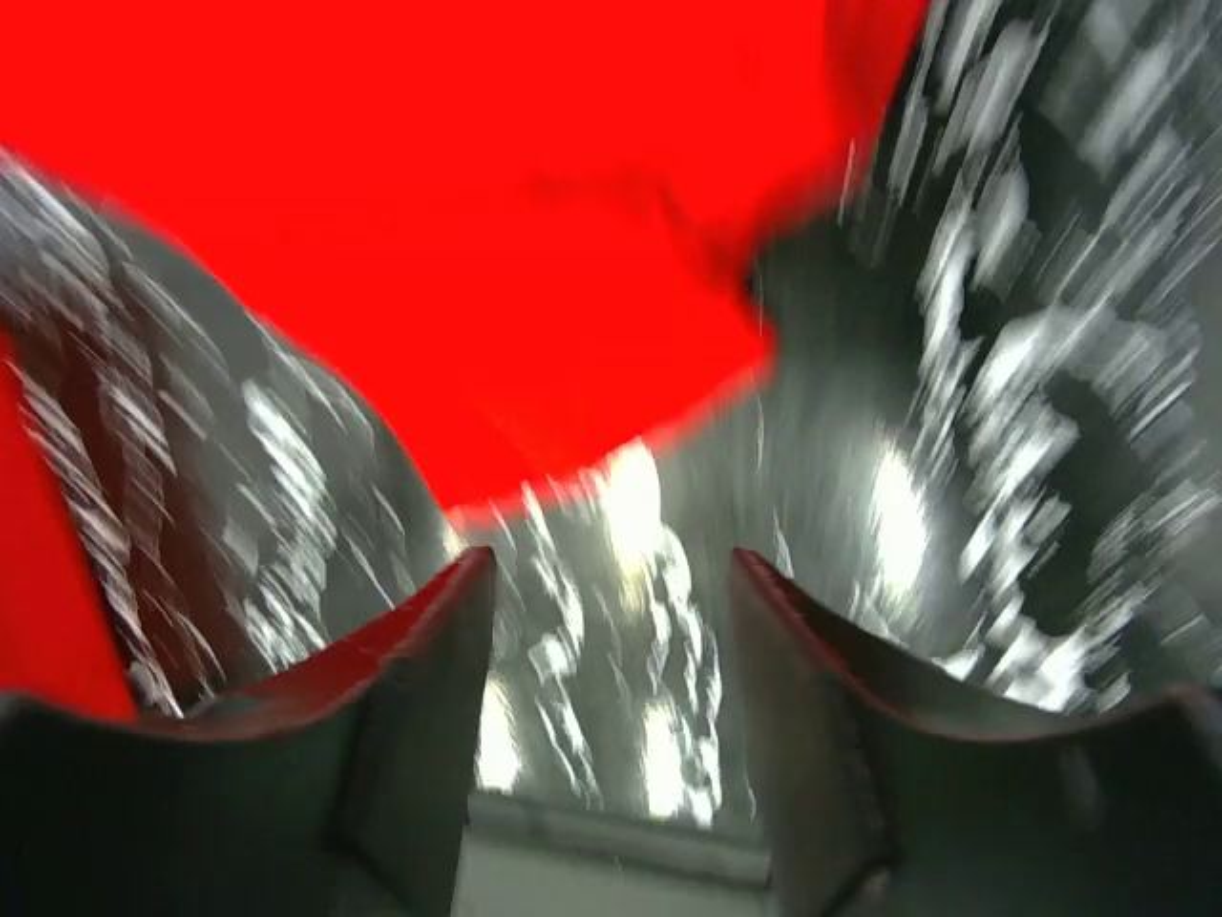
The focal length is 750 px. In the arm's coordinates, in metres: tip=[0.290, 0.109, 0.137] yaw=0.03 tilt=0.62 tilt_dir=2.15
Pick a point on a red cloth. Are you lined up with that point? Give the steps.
Red cloth: at (503, 209)
Going straight down, the gripper lands at: (742, 404)
Gap right in the picture ≈ -0.086 m
Gap up in the picture ≈ 0.065 m
Picture right, in the arm's axes = (cos(yaw), sin(yaw)) = (cos(0.03), sin(0.03)) = (1.000, 0.030)
Picture up, in the arm's axes = (-sin(yaw), cos(yaw)) = (-0.030, 1.000)
Move = gap right * picture right + gap up * picture up = -0.086 * (1.000, 0.030) + 0.065 * (-0.030, 1.000) = (-0.088, 0.062) m
Goal = tip + move = (0.290, 0.109) + (-0.088, 0.062) = (0.202, 0.171) m
Length of the move = sqrt((-0.088)^2 + 0.062^2) = 0.108 m
Lined up (within 0.02 m)? 0.108 >= 0.02, so no
